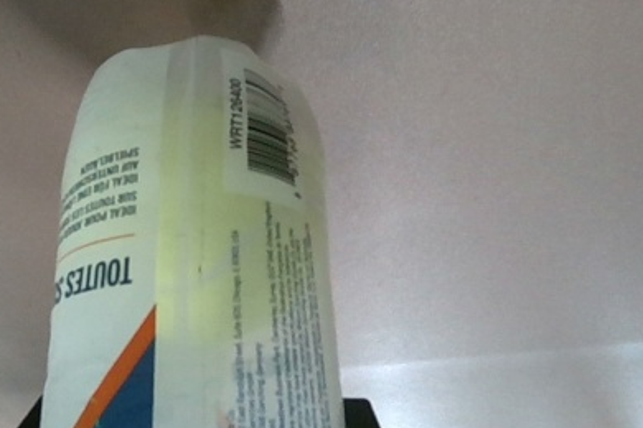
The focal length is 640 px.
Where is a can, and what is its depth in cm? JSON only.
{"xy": [190, 316], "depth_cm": 11.7}
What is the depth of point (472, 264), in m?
0.335
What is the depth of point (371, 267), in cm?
33.3
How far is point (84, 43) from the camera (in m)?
0.206
